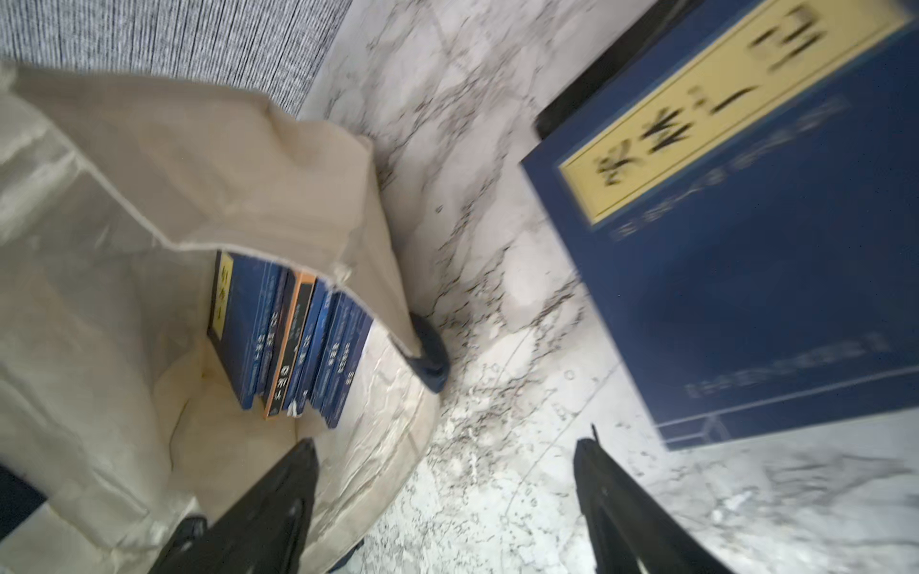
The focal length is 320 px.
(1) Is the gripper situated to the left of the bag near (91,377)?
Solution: Nope
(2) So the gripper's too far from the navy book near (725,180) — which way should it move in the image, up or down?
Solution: Up
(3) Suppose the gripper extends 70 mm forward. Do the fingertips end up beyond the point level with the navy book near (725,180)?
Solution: Yep
